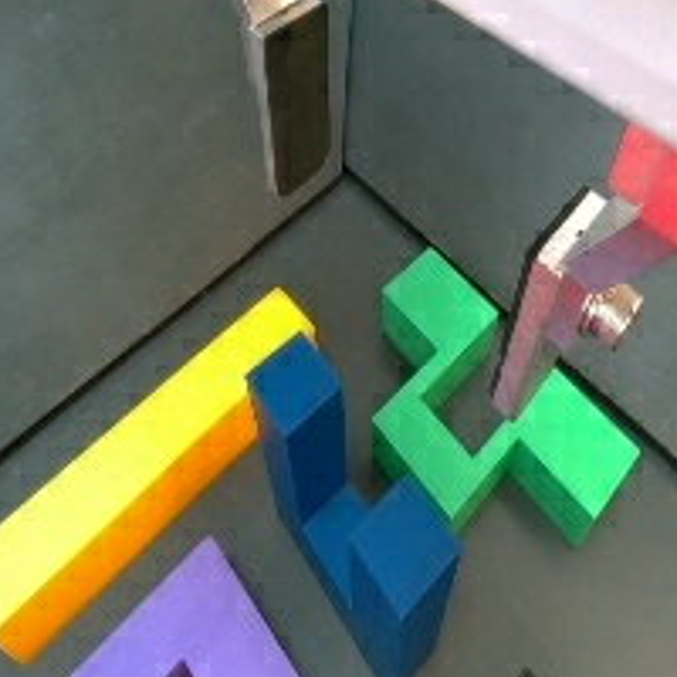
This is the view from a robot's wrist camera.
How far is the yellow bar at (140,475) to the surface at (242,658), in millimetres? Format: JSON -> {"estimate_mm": 89}
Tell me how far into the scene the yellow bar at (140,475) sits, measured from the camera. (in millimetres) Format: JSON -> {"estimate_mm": 276}
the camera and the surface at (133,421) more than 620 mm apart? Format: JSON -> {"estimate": false}
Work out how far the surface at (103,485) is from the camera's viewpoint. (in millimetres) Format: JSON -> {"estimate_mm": 274}
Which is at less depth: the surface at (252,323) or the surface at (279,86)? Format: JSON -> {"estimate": "surface at (279,86)"}
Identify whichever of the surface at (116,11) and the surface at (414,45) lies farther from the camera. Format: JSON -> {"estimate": "surface at (414,45)"}
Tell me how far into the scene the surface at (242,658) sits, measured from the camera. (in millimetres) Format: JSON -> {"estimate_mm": 237}
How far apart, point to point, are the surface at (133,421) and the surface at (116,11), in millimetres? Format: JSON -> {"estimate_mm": 201}
